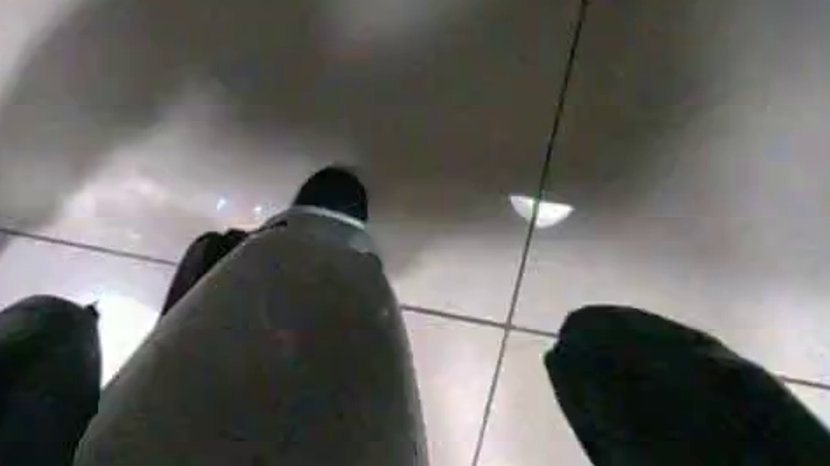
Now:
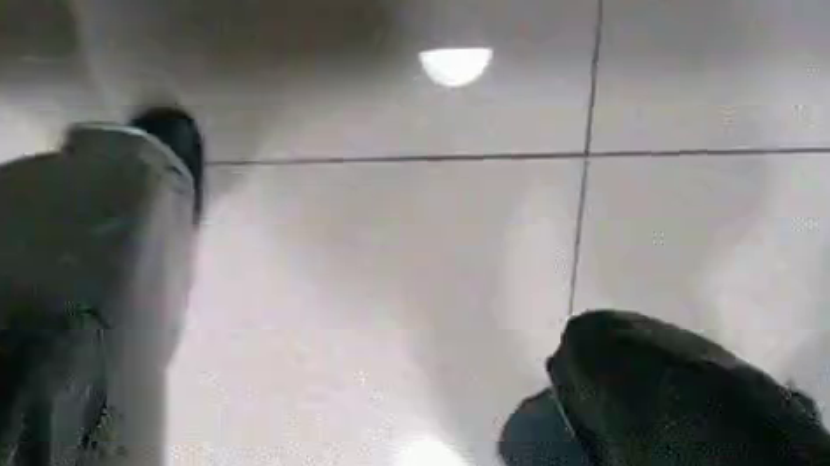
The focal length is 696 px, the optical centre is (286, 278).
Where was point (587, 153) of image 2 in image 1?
[509, 325]
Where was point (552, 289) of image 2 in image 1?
[453, 460]
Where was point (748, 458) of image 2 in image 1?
on the gripper
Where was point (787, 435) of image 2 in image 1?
on the gripper
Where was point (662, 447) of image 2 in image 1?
on the gripper
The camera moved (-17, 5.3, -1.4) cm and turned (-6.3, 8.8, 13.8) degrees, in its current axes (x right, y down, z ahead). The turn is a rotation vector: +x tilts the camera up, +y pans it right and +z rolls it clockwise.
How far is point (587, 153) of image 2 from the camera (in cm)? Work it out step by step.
Match in image 1: (509, 325)
Lens distortion: small
With the camera's turn undone = (509, 325) rotated by (6.3, -8.8, -13.8) degrees = (393, 208)
Shift in x = 393 - 587 = -194 px
Pixels from centre = 393 - 286 = 107 px
Depth = (focal length × move right - pixels from centre × move ahead) / shift = (696 × (-17) - 107 × (-1.4)) / (-194) = (-11832 - (-149.8)) / (-194) = -11682.2 / (-194) = 60.2 cm
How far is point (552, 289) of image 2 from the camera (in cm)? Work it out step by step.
Match in image 1: (453, 460)
Lens distortion: small
With the camera's turn undone = (453, 460) rotated by (6.3, -8.8, -13.8) degrees = (369, 347)
Shift in x = 369 - 552 = -183 px
Pixels from centre = 369 - 286 = 83 px
Depth = (focal length × move right - pixels from centre × move ahead) / shift = (696 × (-17) - 83 × (-1.4)) / (-183) = (-11832 - (-116.2)) / (-183) = -11715.8 / (-183) = 64.0 cm
